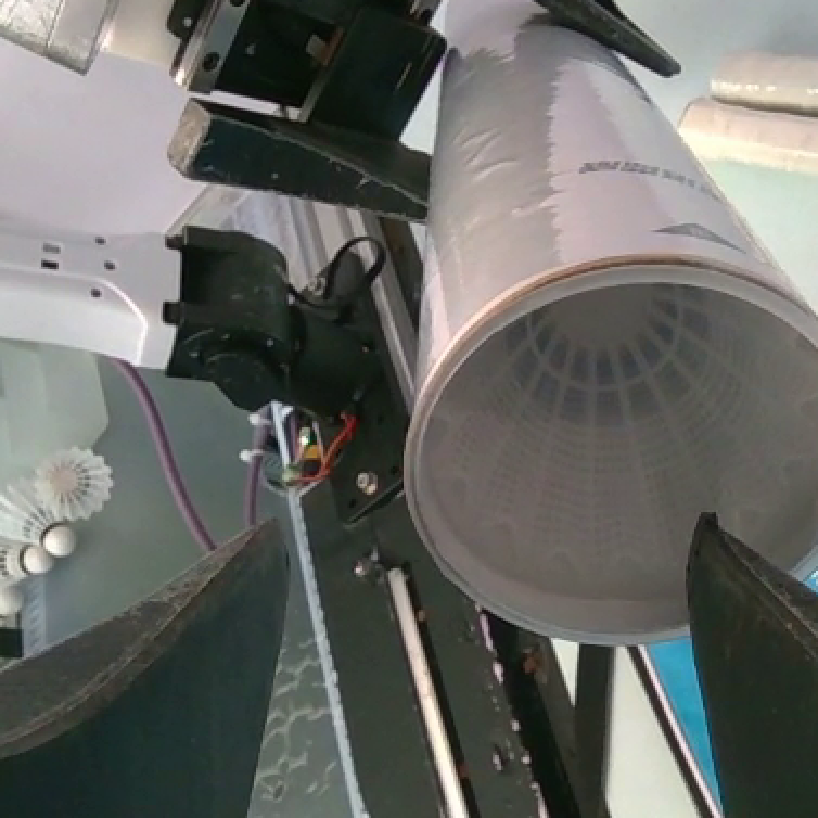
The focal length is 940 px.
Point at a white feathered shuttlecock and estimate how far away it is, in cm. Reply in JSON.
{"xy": [74, 478], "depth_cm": 83.4}
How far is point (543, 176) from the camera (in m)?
0.159
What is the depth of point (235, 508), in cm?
69.4
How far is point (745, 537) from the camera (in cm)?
15.0
